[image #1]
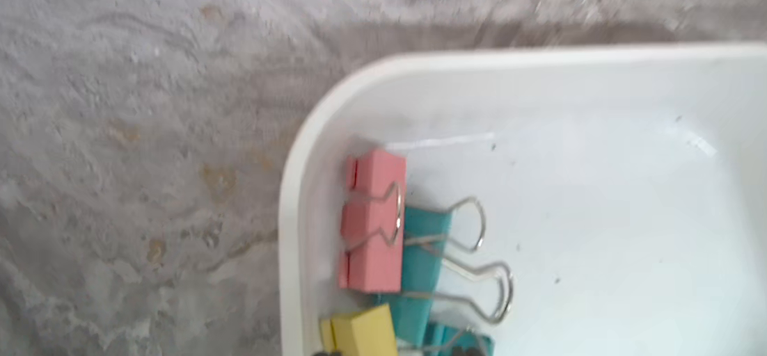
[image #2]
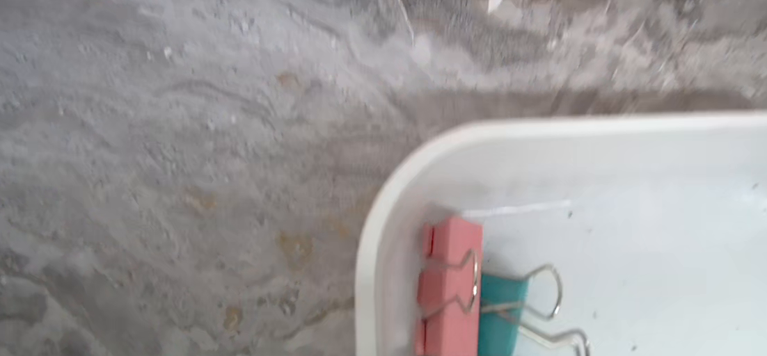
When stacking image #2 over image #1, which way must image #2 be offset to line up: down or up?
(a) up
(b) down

a

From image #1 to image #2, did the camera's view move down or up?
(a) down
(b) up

b

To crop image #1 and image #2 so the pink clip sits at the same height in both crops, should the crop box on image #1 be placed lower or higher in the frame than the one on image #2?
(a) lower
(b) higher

b

